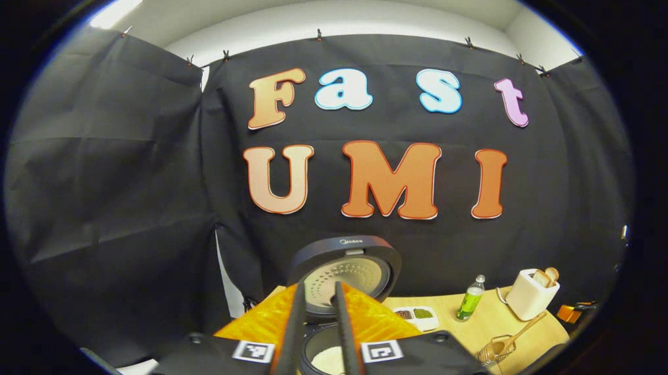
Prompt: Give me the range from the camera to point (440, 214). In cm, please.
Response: 73.2

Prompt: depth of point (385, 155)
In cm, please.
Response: 75.2

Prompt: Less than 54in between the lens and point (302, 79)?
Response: yes

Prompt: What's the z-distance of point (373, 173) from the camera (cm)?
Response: 76.3

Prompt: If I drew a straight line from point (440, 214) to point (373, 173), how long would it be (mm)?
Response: 319

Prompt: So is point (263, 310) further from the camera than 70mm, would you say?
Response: yes

